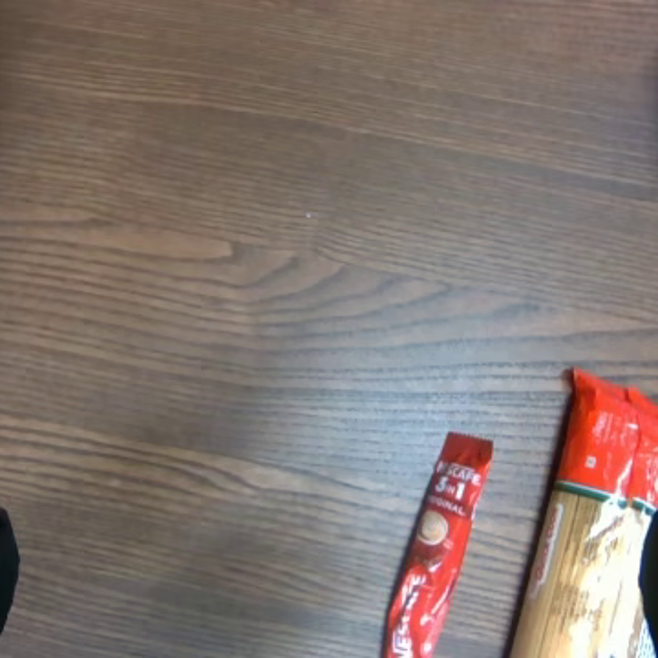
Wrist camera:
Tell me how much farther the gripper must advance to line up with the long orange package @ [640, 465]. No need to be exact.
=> Still 7 inches.
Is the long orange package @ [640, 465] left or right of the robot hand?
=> I'm going with right.
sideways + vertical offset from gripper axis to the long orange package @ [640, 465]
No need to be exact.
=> Move the gripper 7 inches right and 5 inches down.
